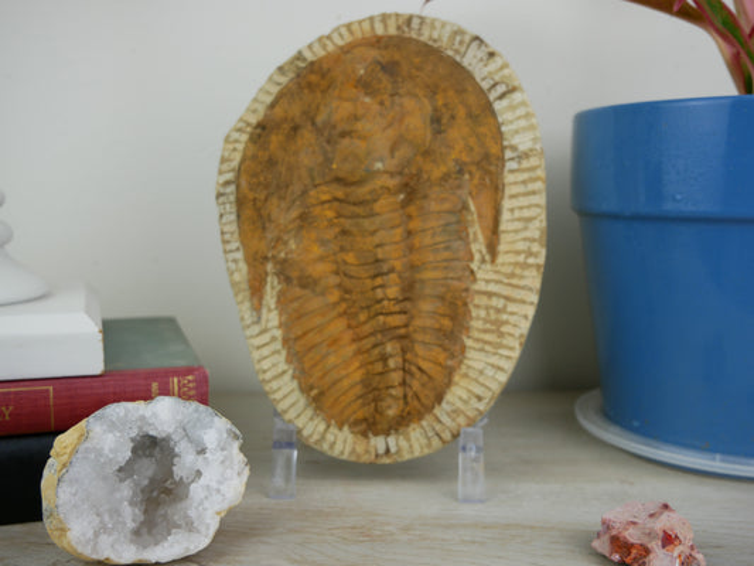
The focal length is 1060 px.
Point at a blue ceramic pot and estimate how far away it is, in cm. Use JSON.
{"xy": [671, 266], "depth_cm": 49.2}
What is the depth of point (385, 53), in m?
0.50
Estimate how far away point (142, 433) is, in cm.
41.3
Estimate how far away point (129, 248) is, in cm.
61.4
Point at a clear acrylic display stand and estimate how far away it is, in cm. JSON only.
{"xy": [290, 456], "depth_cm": 48.3}
